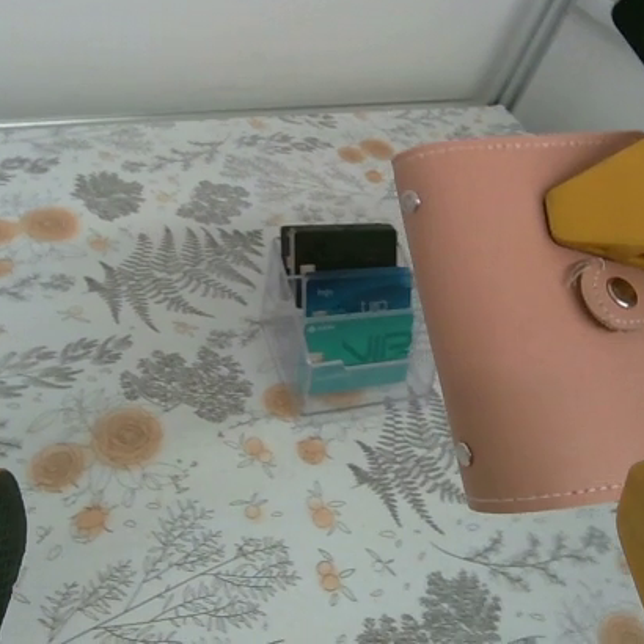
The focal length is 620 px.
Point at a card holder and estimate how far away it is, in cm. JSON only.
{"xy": [572, 377], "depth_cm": 16.7}
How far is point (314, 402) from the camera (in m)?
0.422
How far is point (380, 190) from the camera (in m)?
0.631
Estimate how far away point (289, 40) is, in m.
0.693
